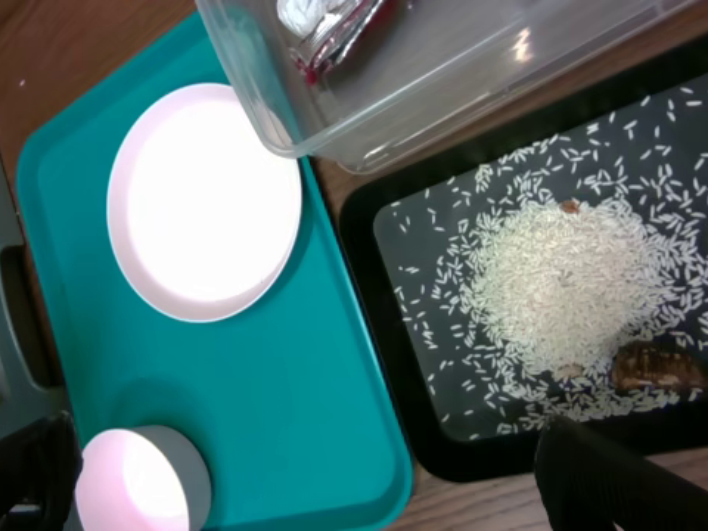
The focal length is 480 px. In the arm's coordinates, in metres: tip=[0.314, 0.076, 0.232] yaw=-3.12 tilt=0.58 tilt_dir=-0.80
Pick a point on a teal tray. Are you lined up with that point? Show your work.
Teal tray: pixel (261, 382)
Where the gripper would land: (456, 311)
Error right in the image ≈ -0.146 m
Error up in the image ≈ -0.064 m
Image right, in the arm's axes = (cos(yaw), sin(yaw)) = (cos(-3.12), sin(-3.12)) = (-1.000, -0.022)
Image up, in the arm's axes = (-sin(yaw), cos(yaw)) = (0.022, -1.000)
Move = error right × image right + error up × image up = -0.146 × (-1.000, -0.022) + (-0.064) × (0.022, -1.000) = (0.145, 0.067) m
New position = tip + move = (0.314, 0.076) + (0.145, 0.067) = (0.459, 0.143) m
Distance to move = √(0.145² + 0.067²) = 0.160 m
Lined up (within 0.02 m)? 0.160 ≥ 0.02, so no
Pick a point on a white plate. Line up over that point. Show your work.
White plate: pixel (207, 192)
Where the gripper would land: (456, 311)
Error right in the image ≈ -0.196 m
Error up in the image ≈ 0.087 m
Image right, in the arm's axes = (cos(yaw), sin(yaw)) = (cos(-3.12), sin(-3.12)) = (-1.000, -0.022)
Image up, in the arm's axes = (-sin(yaw), cos(yaw)) = (0.022, -1.000)
Move = error right × image right + error up × image up = -0.196 × (-1.000, -0.022) + 0.087 × (0.022, -1.000) = (0.198, -0.083) m
New position = tip + move = (0.314, 0.076) + (0.198, -0.083) = (0.512, -0.007) m
Distance to move = √(0.198² + (-0.083)²) = 0.215 m
Lined up before the move (within 0.02 m)? 0.215 ≥ 0.02, so no
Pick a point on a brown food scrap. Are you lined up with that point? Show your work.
Brown food scrap: pixel (652, 366)
Where the gripper would land: (456, 311)
Error right in the image ≈ 0.105 m
Error up in the image ≈ -0.022 m
Image right, in the arm's axes = (cos(yaw), sin(yaw)) = (cos(-3.12), sin(-3.12)) = (-1.000, -0.022)
Image up, in the arm's axes = (-sin(yaw), cos(yaw)) = (0.022, -1.000)
Move = error right × image right + error up × image up = 0.105 × (-1.000, -0.022) + (-0.022) × (0.022, -1.000) = (-0.105, 0.020) m
New position = tip + move = (0.314, 0.076) + (-0.105, 0.020) = (0.209, 0.096) m
Distance to move = √((-0.105)² + 0.020²) = 0.107 m
Lined up (within 0.02 m)? 0.107 ≥ 0.02, so no
